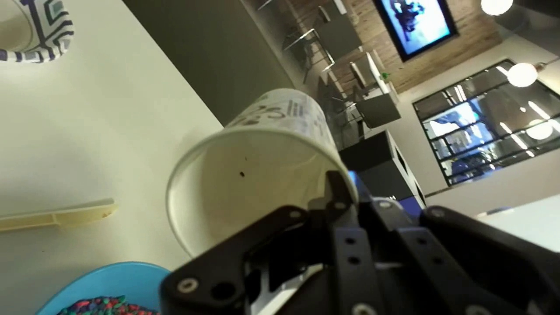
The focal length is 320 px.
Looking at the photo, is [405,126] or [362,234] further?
[405,126]

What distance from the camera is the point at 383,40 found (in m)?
4.785

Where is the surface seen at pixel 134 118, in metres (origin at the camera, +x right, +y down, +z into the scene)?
(-0.196, -0.053, 0.424)

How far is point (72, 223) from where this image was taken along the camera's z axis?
1.011 feet

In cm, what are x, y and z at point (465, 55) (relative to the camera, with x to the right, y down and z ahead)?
(279.4, -157.6, 490.2)

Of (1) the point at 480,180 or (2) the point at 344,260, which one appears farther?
(1) the point at 480,180

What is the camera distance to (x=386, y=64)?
5.024 meters

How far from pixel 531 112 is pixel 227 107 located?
14.820ft

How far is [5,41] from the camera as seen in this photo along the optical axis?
32.2cm

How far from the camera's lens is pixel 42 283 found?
0.890ft

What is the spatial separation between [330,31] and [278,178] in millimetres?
3591

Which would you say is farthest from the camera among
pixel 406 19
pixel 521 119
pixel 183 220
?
pixel 406 19

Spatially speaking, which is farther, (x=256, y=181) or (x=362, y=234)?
(x=256, y=181)

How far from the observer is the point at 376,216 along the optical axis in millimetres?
121

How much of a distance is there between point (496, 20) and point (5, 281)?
5762 mm

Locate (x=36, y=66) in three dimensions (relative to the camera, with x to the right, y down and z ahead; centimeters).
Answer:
(-26.1, -9.8, 34.1)

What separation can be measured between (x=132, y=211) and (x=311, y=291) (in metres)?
0.336

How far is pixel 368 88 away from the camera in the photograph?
4654mm

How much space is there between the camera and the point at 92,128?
0.367 meters

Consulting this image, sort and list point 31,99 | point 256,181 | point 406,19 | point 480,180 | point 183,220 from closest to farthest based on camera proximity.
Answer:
point 183,220 → point 256,181 → point 31,99 → point 480,180 → point 406,19

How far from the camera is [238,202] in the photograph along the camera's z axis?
20.7cm

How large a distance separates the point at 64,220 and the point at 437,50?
5513mm

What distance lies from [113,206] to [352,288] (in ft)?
1.106
